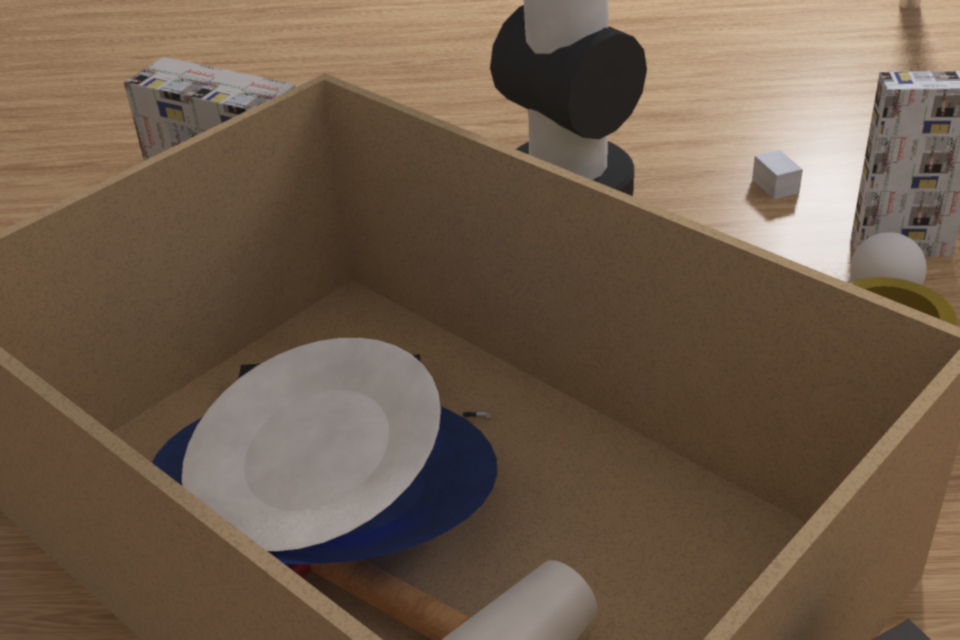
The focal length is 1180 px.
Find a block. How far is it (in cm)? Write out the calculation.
Pixel: (777, 174)
Edges: (753, 180), (801, 168)
Apparent size = √((801 − 753)² + (180 − 168)²) = 49 px
True size ≈ 5.3 cm
Depth = focal length × true size ÷ apparent size = 1180 × 5.3 ÷ 49 = 127.6 cm
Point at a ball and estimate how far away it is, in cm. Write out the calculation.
Pixel: (888, 258)
Edges: (853, 256), (924, 259)
Apparent size = √((924 − 853)² + (259 − 256)²) = 71 px
True size ≈ 6.1 cm
Depth = focal length × true size ÷ apparent size = 1180 × 6.1 ÷ 71 = 101.4 cm
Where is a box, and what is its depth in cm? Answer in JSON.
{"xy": [912, 162], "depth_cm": 109.1}
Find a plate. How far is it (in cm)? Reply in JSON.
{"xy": [314, 441], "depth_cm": 85.1}
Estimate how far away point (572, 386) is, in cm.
100.3
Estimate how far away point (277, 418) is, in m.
0.877
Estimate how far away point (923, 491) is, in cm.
73.9
